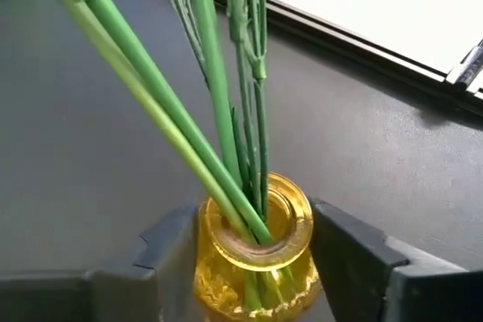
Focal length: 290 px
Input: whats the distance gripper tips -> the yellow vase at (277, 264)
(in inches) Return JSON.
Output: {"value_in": 0.9}
